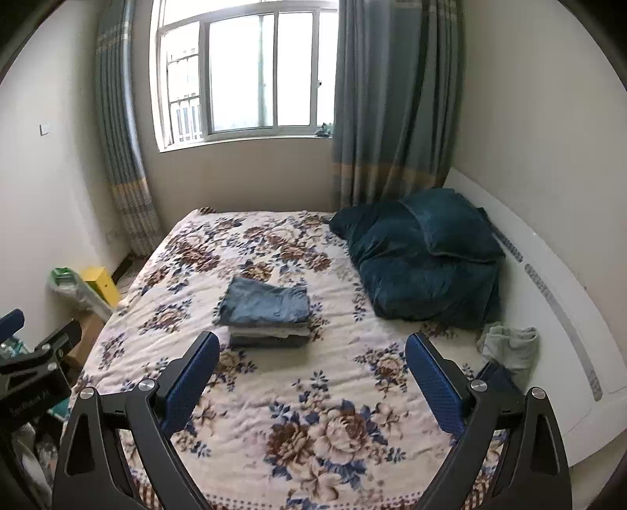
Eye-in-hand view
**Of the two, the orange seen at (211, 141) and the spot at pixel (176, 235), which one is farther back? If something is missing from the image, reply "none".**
none

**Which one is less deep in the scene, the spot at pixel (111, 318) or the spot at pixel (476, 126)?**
The spot at pixel (111, 318)

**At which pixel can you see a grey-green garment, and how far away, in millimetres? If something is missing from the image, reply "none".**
(510, 345), 672 mm

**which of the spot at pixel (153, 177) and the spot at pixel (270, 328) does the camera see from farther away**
The spot at pixel (153, 177)

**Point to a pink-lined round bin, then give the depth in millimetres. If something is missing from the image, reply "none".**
none

